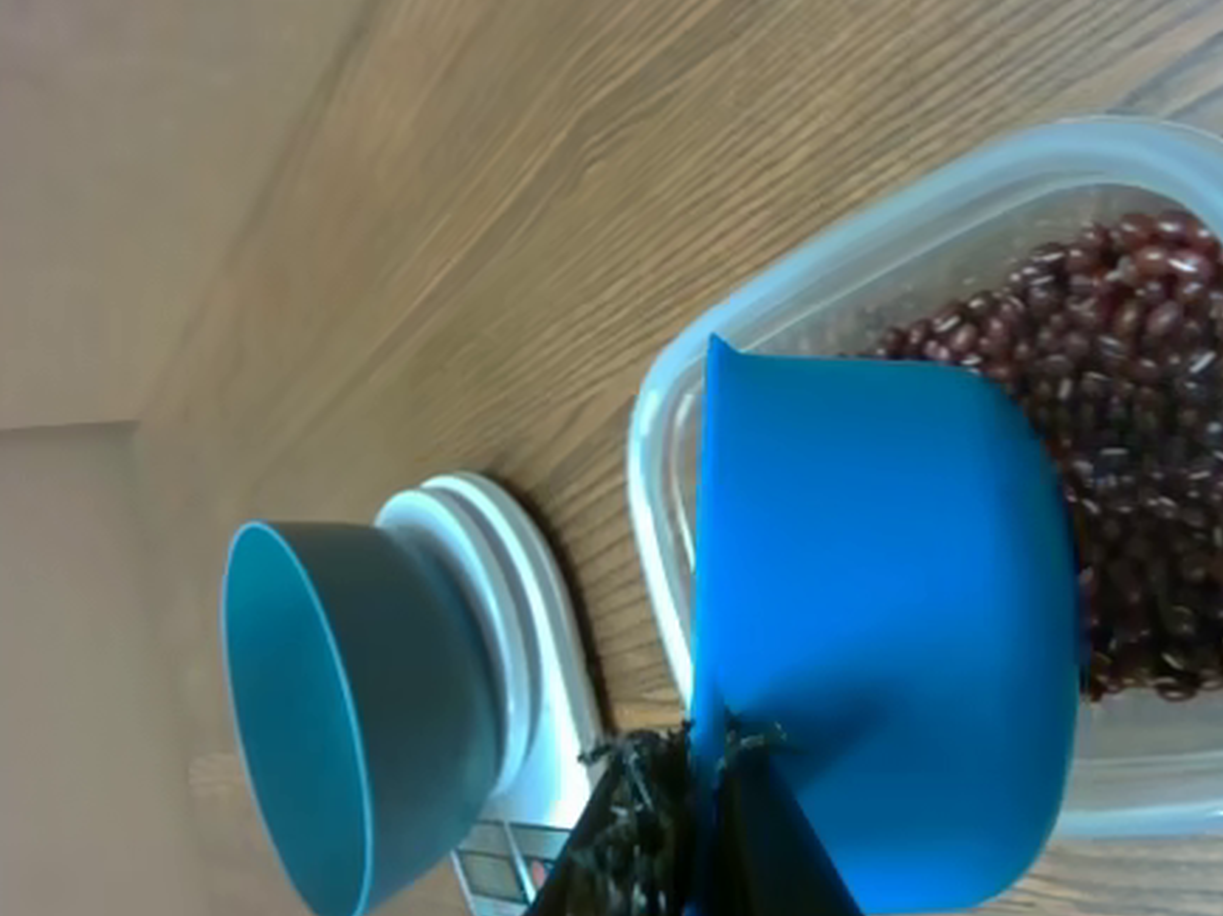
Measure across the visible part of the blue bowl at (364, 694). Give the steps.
True size ≈ 14.1 cm
Opposite edges: (315, 523), (412, 879)
Apparent size = √((412 - 315)² + (879 - 523)²) = 369 px
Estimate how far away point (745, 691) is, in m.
0.098
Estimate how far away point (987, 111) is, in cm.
22.8
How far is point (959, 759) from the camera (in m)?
0.102
